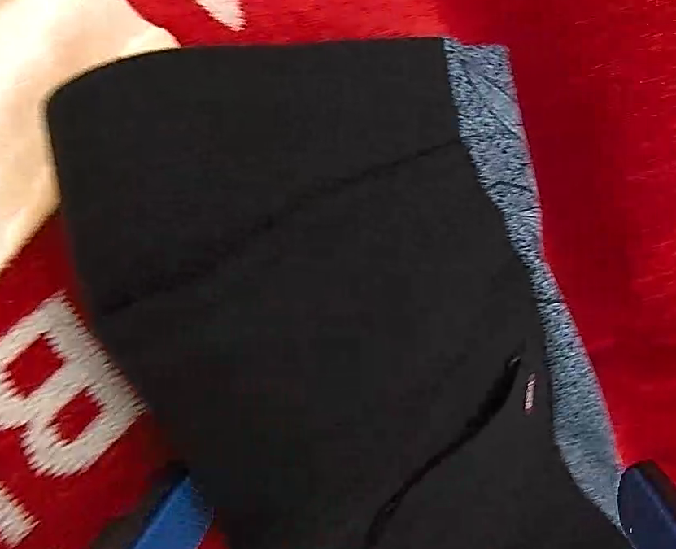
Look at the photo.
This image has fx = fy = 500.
**Say whether the black pants @ (332, 334) is located less than 190mm from the camera that shot this. (Y/N)**
Y.

**Please estimate how far the black pants @ (332, 334) lies from the point at (477, 367). Give it in mm.**
~63mm

**So how far is the point at (604, 30) from the point at (232, 273) in mm?**
219mm

**is the point at (586, 215) closer than 600mm to the camera
(Y/N)**
Y.

